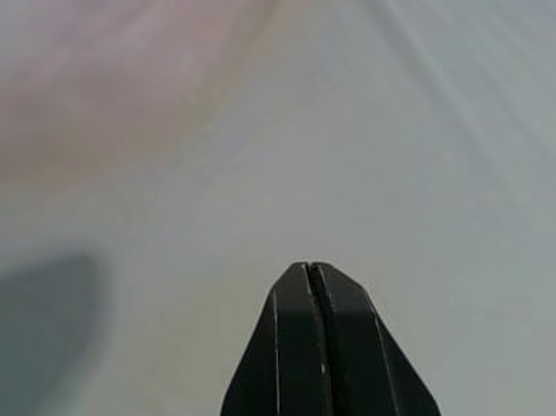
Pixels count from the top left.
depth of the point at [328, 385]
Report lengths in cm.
7.4 cm or so.

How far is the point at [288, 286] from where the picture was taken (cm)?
9.2 cm or so.

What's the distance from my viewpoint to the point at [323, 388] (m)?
It's about 0.074 m away.

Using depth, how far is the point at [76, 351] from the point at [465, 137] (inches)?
About 8.2 in apart.

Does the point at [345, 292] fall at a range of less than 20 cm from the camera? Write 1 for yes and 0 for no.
1

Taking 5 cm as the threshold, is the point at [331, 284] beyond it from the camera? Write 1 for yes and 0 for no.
1

